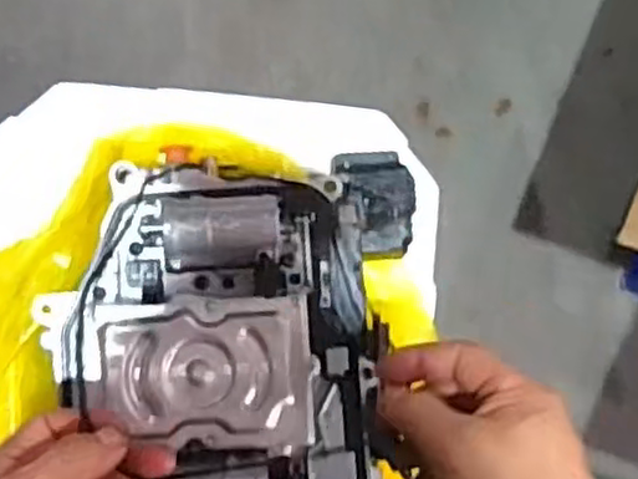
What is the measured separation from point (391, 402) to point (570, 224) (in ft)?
1.47

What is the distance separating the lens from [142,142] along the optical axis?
0.58 m

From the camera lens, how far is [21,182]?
596 millimetres

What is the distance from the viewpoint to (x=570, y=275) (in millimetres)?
816

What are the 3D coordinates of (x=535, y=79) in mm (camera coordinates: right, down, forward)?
(197, -148, 803)

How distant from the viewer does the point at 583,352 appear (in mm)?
825

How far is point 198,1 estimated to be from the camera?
2.541ft

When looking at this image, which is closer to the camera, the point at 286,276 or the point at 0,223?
the point at 286,276

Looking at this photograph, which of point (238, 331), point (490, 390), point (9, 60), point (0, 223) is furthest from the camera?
point (9, 60)

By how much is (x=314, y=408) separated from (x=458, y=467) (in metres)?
0.15

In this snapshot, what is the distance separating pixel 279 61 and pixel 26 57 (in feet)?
0.76

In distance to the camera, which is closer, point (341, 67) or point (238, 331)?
point (238, 331)

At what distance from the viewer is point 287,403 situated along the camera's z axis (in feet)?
1.67

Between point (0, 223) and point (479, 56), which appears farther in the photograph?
point (479, 56)

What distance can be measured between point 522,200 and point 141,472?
1.683 feet

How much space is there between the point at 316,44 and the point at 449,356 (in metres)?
0.43

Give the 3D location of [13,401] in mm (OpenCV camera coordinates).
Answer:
(-206, 109, 556)

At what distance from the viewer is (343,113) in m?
0.62

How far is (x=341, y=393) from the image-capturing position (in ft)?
1.71

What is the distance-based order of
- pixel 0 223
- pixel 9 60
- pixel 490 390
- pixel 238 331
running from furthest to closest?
pixel 9 60, pixel 0 223, pixel 238 331, pixel 490 390

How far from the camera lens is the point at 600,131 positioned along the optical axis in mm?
808

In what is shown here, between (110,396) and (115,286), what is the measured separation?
2.60 inches

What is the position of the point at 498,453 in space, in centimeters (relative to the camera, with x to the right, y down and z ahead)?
(7.5, 9.1, 37.2)
